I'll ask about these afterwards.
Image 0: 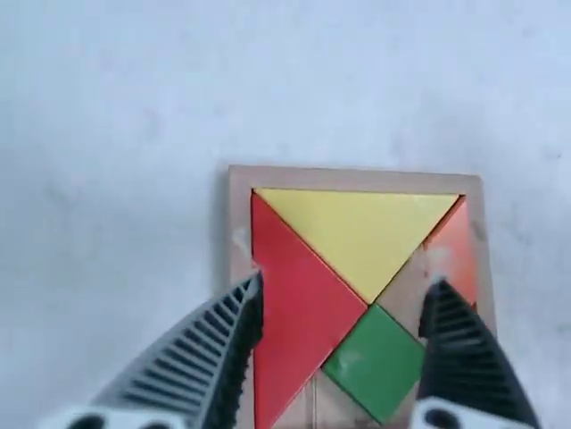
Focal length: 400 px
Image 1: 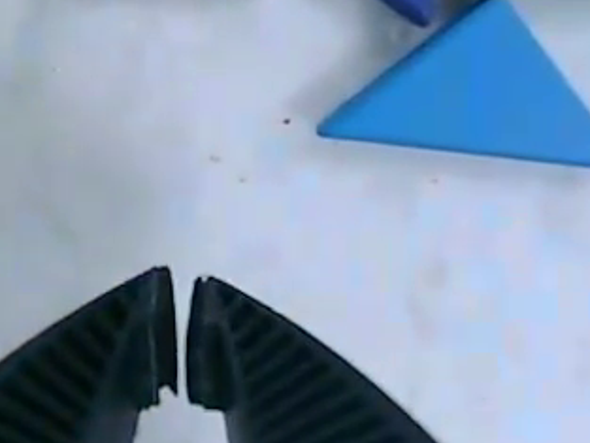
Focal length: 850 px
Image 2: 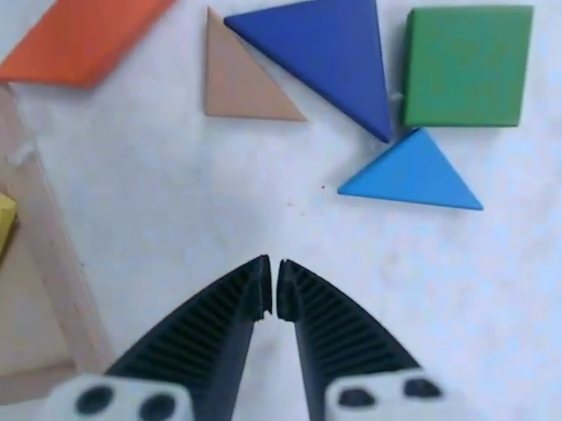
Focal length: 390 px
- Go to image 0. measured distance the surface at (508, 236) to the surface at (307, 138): 4.3 inches.
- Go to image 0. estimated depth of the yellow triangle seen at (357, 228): 6.6 inches.
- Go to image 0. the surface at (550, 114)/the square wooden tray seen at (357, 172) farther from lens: The surface at (550, 114).
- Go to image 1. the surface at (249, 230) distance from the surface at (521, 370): 2.1 inches.
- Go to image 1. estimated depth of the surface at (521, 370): 6.1 inches.
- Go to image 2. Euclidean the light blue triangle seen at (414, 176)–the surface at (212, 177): 2.8 inches.
